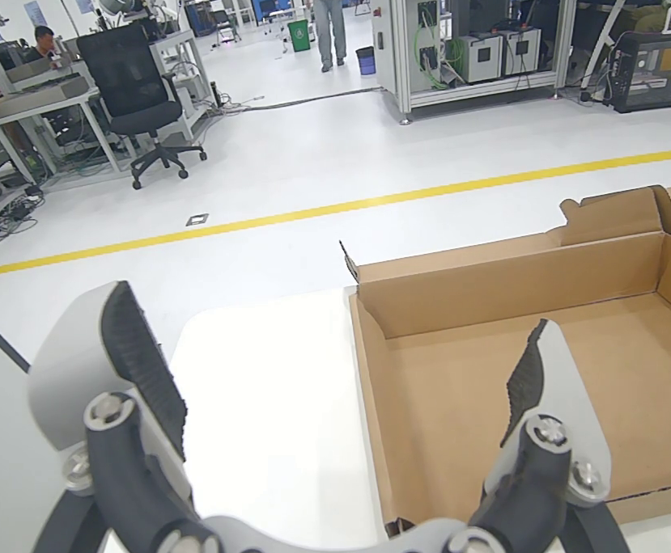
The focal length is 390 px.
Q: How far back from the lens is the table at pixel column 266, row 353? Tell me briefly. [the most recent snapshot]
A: It's roughly 0.43 m from the lens.
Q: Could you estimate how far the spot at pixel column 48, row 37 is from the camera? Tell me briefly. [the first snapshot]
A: 3.77 m.
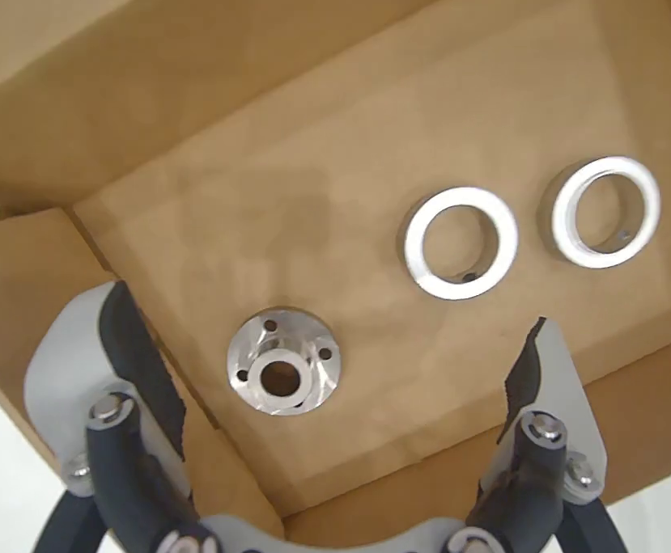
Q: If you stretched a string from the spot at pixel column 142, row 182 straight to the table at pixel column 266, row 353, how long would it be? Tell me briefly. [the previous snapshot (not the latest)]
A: Roughly 3.17 m.
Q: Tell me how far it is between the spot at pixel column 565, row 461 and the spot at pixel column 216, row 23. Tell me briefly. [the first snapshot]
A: roughly 7.67 m
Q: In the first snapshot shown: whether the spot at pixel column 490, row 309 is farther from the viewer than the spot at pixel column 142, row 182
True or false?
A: False.
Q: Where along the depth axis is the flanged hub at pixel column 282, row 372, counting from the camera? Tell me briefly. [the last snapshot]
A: About 0.18 m.
